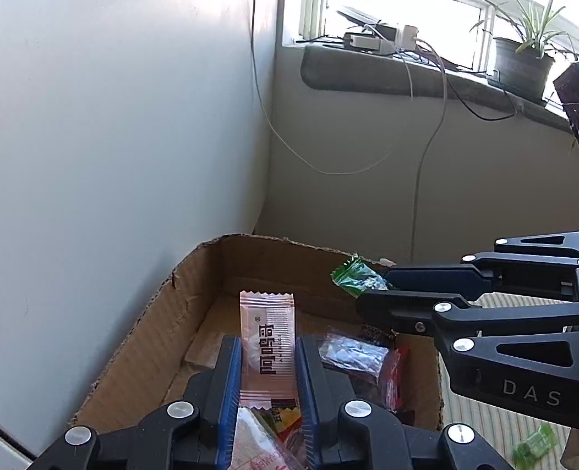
[request] At what distance from the camera does the potted plant at (523, 53) appear? Measure in inches.
[reply] It's about 18.5 inches away.
[request] Which is closest to the camera between the pale pink snack sachet at (267, 344) and the open cardboard box at (143, 333)?
[reply] The pale pink snack sachet.
[request] Taking the green packet at (356, 274) as the reference, how far behind it is the surface at (270, 9) in depth? Measure in inches.
[reply] Just about 10.6 inches.
[request] Find the distance between the open cardboard box at (143, 333) and the potted plant at (523, 53). Measure in inches.
[reply] Around 29.3 inches.
[request] Say which is nearer to the lens: the surface at (258, 436) or the surface at (465, 365).
[reply] It's the surface at (465, 365).
[request] Depth estimate for the surface at (409, 318), please. Measure in inches.
[reply] It's 5.1 inches away.
